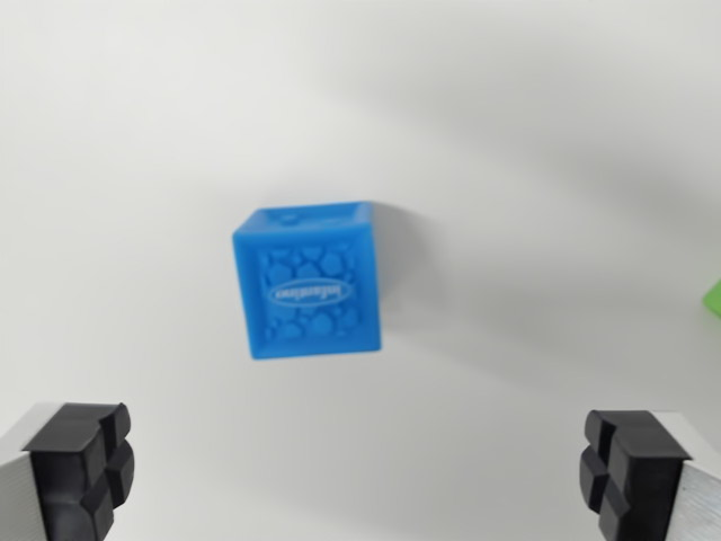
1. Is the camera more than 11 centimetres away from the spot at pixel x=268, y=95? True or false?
True
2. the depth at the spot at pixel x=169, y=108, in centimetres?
25.5 centimetres
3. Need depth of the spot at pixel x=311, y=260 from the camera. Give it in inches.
8.7 inches
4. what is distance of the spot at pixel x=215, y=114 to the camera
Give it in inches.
10.1 inches
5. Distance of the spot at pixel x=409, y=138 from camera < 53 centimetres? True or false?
True
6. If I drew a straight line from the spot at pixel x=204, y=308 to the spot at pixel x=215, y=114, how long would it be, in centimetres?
9.2 centimetres
